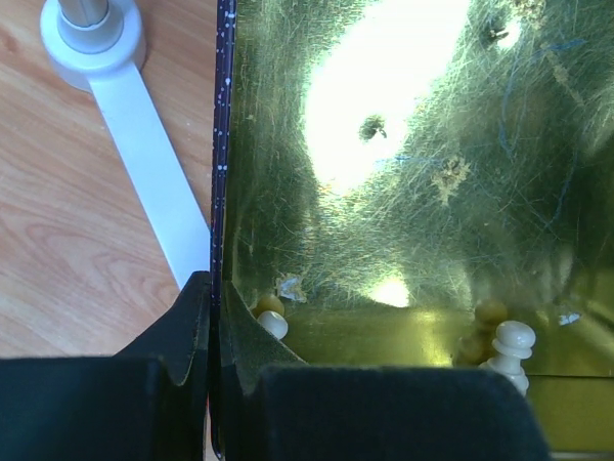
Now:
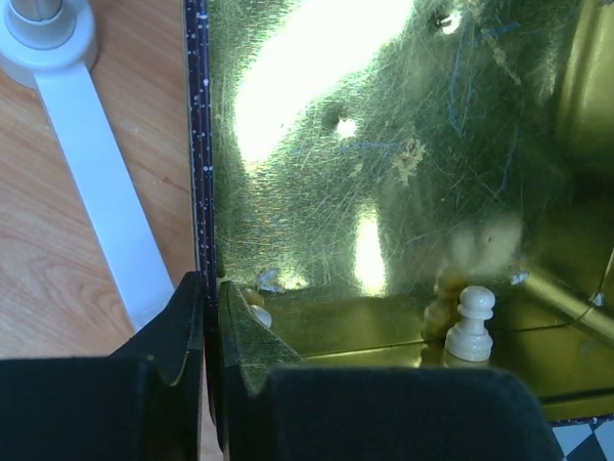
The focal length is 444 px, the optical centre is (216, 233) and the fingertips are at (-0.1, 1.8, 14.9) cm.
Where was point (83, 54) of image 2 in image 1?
[132, 54]
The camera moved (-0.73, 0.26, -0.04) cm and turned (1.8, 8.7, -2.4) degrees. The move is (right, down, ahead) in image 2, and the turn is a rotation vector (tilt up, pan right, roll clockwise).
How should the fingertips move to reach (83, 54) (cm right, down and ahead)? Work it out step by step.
In image 1: (132, 54)
Lens distortion: small
Corrected for the turn = (132, 54) rotated by (-1.8, -8.7, 2.4) degrees = (69, 58)
Disparity in x = 69 - 83 = -14 px
Pixels from centre = 69 - 216 = -147 px
Depth = (focal length · move right - pixels from centre · move ahead) / disparity = (444 · (-0.73) - (-147) · (-0.04)) / (-14) = (-324.12 - 5.88) / (-14) = -330 / (-14) = 23.6 cm
Right of the camera = (x - centre x) · depth / focal length = (83 - 216) · 23.6 / 444 = -7.1 cm
Down from the camera = (y - centre y) · depth / focal length = (54 - 233) · 23.6 / 444 = -9.5 cm
Offset = (right, down, depth) - fingertips = (-7.1, -9.5, 23.6) - (-0.1, 1.8, 14.9) = (-7.0, -11.3, 8.7) cm
Between the fingers? no
